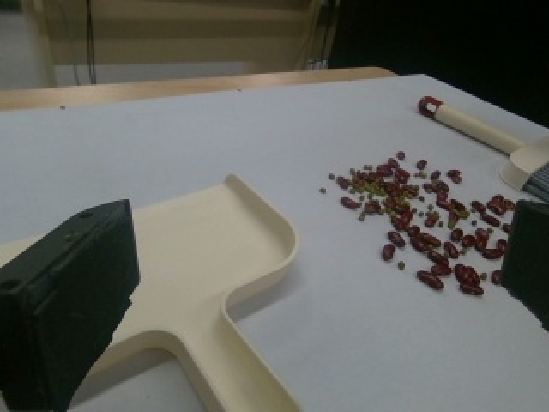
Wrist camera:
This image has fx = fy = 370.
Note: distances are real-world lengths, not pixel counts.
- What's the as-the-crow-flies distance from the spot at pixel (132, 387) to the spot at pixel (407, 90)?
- 57.1 centimeters
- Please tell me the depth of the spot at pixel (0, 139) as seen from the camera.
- 29.7 centimeters
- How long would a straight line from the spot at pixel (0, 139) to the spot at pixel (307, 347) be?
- 28.6 centimeters
